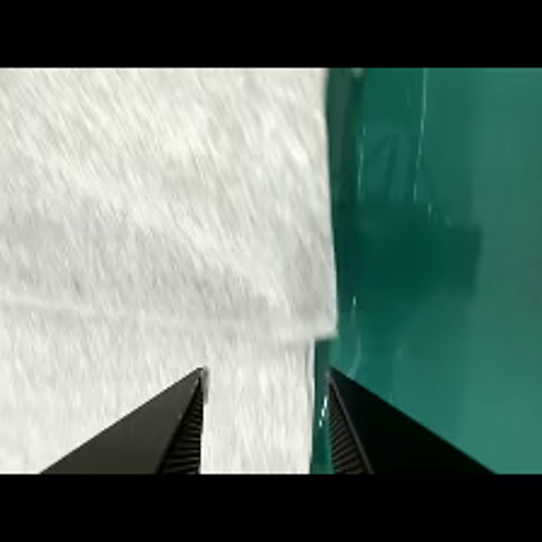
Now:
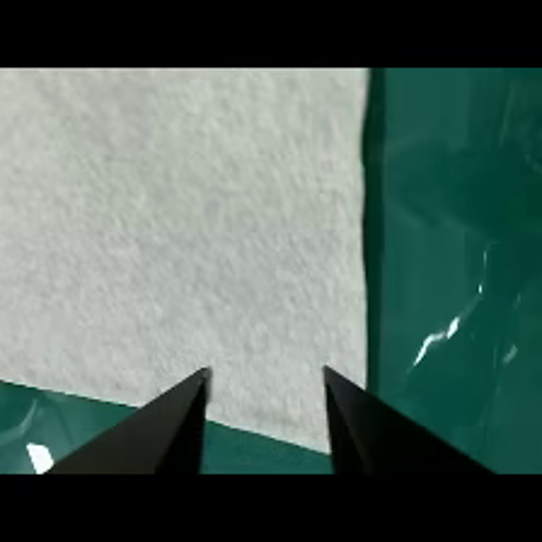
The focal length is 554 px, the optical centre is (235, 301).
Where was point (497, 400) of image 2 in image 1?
out of view
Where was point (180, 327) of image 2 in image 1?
out of view
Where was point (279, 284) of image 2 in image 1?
out of view
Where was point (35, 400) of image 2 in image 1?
out of view
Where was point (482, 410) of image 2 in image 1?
out of view
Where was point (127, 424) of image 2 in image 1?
on the gripper
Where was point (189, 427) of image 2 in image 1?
on the gripper
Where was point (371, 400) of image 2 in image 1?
on the gripper
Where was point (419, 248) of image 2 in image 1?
out of view
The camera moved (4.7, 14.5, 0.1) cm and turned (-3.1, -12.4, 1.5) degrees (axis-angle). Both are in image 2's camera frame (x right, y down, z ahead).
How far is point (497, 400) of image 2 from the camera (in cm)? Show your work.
Match in image 1: out of view, so can't triangulate
Estimated depth ≈ 26.7 cm
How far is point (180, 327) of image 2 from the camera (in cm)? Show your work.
Match in image 1: out of view, so can't triangulate
Estimated depth ≈ 33.1 cm
